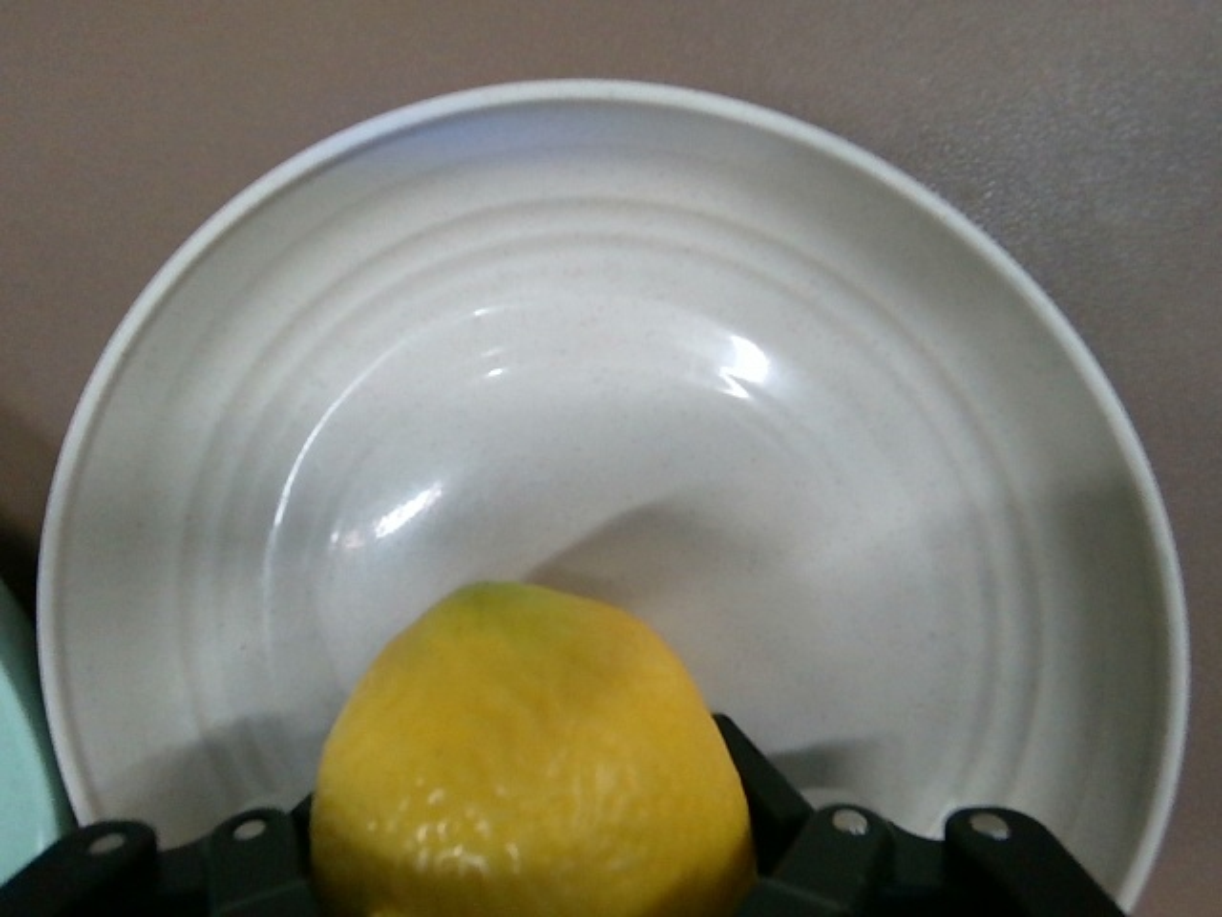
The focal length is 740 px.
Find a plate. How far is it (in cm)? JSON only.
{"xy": [611, 384], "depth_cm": 13.8}
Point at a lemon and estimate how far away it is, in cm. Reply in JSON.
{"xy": [531, 757], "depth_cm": 9.7}
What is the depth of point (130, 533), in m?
0.139
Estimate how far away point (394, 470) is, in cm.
14.4
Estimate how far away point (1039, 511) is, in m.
0.124
